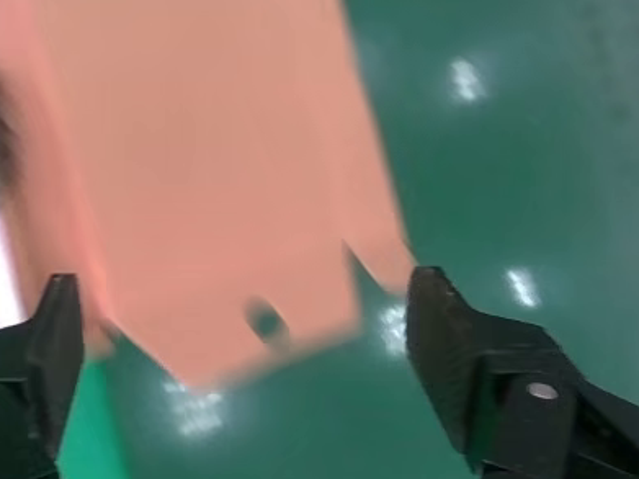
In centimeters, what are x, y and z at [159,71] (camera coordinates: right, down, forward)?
(-10.0, -10.5, 43.8)

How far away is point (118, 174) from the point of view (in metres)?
0.41

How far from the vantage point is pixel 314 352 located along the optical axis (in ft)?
1.69

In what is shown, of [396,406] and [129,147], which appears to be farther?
[396,406]

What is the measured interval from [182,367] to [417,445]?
0.804 ft

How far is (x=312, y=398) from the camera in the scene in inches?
19.84

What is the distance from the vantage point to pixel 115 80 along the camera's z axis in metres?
0.41

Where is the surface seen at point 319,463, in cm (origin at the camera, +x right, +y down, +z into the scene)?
(-0.1, 15.6, 49.6)

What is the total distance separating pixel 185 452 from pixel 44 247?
0.483 ft

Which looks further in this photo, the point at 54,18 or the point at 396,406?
the point at 396,406

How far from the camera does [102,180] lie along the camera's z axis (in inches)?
15.62

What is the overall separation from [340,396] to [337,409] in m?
0.01

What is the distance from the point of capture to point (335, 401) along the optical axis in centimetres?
52.2

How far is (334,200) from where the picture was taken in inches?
22.04

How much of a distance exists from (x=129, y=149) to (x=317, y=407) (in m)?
0.22

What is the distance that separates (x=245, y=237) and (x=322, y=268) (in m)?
0.08

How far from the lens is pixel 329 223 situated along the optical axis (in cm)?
55.2

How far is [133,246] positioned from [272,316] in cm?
12.0

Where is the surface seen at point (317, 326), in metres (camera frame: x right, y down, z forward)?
(-0.003, 0.063, 0.520)

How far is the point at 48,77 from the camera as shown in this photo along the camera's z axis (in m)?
0.38
